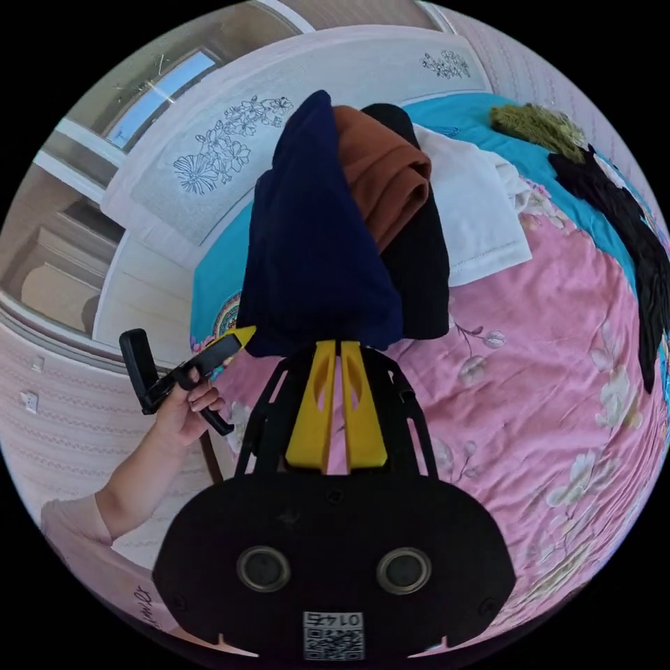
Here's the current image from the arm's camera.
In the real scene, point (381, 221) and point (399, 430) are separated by 12.4 centimeters, point to point.
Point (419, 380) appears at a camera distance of 20.6 centimeters.
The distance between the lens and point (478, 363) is 17.9 centimeters.
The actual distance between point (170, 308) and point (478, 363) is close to 115.9 centimeters.
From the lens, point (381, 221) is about 11.4 centimeters away.
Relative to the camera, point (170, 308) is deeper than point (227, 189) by 33.2 centimeters.
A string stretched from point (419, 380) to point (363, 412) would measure 15.7 centimeters.
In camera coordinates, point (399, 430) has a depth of 6.7 centimeters.
